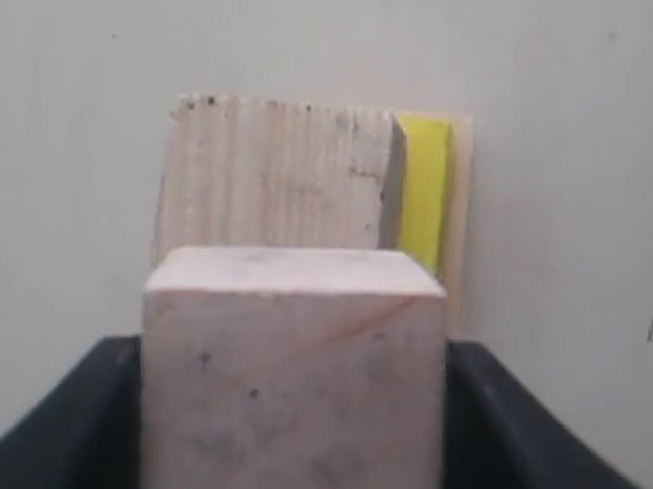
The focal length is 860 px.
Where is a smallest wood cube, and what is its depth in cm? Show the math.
Pixel: (291, 361)
Edge pixels: (141, 414), (442, 420)
Size in pixels = sqrt((442 - 141)**2 + (420 - 414)**2) = 301 px
Real size ~ 3.8 cm
Distance = focal length * real size / size in pixels = 860 * 3.8 / 301 = 10.9 cm
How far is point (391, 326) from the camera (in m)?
0.109
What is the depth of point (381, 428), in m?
0.108
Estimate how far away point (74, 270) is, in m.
0.399
